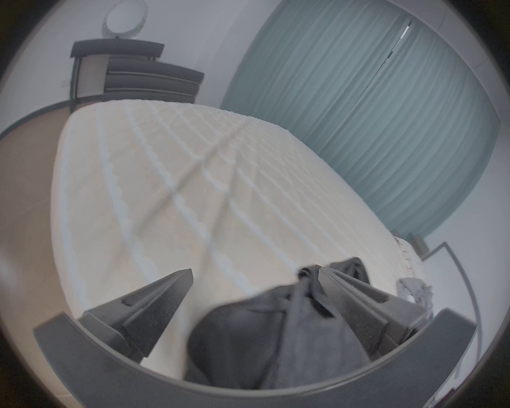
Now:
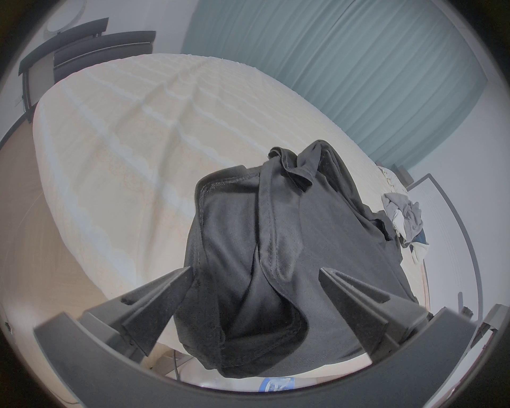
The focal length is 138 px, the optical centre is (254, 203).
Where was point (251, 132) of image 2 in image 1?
[284, 241]
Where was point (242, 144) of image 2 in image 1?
[275, 263]
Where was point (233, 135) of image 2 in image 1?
[267, 250]
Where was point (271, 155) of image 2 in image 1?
[300, 276]
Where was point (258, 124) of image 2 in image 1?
[291, 225]
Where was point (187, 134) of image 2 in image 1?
[220, 253]
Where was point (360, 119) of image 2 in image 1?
[380, 188]
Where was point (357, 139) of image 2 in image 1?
[376, 208]
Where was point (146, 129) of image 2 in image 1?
[176, 240]
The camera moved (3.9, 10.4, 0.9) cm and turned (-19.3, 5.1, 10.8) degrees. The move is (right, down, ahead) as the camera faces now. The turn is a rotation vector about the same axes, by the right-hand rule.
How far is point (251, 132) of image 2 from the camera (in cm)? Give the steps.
Same point in image 1: (284, 241)
Lens distortion: too large to triangulate
Depth by eye ≈ 22.8 cm
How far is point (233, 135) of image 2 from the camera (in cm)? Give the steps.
Same point in image 1: (267, 250)
Lens distortion: too large to triangulate
Depth by eye ≈ 20.1 cm
